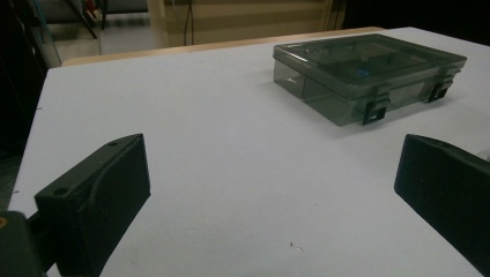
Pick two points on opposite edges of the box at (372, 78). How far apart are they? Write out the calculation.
True size: about 20.8 cm
Edges: (285, 88), (460, 68)
Size in pixels = sqrt((460 - 285)^2 + (88 - 68)^2) = 176 px
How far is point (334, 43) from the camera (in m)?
0.35
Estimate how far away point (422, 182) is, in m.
0.08
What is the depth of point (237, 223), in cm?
16.1
